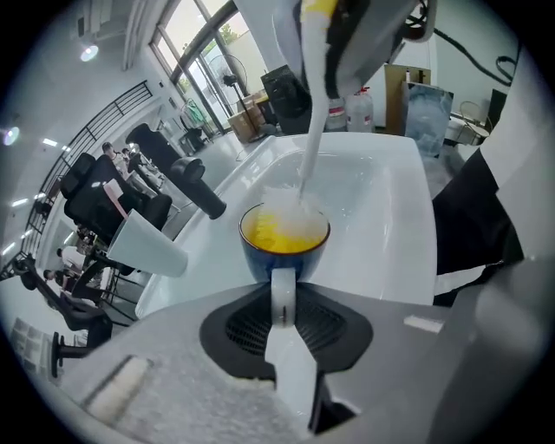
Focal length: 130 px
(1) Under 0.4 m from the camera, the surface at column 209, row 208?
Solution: yes
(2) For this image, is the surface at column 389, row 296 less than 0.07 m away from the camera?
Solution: no
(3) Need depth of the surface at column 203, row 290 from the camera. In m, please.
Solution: about 0.168 m
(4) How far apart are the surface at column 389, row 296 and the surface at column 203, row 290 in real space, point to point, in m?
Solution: about 0.237 m
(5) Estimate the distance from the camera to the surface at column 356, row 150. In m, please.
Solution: about 0.229 m
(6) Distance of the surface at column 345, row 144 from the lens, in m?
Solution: about 0.251 m
